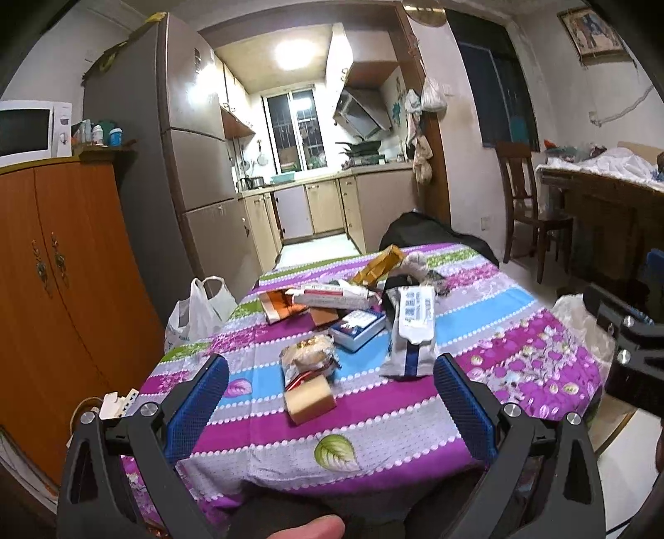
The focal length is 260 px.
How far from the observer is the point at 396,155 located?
6.932 feet

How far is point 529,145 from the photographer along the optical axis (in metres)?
1.338

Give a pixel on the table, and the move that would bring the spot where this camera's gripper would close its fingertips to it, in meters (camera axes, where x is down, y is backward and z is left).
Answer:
(373,418), offset (0.104, -0.102, -0.044)

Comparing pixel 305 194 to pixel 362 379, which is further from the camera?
pixel 305 194

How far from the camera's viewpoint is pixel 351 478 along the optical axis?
0.567 ft

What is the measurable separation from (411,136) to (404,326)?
1.627 m

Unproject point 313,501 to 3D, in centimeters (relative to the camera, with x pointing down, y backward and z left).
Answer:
(19.9, -16.7, 1.6)

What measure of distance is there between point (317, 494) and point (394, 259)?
0.380 meters

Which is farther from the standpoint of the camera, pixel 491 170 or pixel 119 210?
pixel 491 170

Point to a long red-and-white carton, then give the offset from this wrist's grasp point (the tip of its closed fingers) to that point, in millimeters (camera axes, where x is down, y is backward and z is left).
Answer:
[332,295], offset (-15, -259, -3)

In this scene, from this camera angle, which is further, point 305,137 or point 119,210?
point 305,137

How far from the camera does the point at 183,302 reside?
2.667 ft

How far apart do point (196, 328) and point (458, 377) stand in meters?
0.777

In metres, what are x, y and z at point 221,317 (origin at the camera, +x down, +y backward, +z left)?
(0.126, -0.851, 0.393)

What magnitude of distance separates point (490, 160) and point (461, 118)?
37.1 cm

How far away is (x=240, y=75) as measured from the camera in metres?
2.202

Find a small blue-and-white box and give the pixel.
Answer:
[357, 328]

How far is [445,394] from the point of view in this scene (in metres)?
0.093

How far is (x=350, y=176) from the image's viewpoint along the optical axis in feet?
6.193

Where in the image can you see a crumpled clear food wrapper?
(308, 356)

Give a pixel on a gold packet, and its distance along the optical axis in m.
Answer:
(380, 265), 0.453 m

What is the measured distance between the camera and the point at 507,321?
0.315m

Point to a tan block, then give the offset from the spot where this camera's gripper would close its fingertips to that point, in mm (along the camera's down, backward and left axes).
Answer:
(310,398), offset (85, -113, 21)
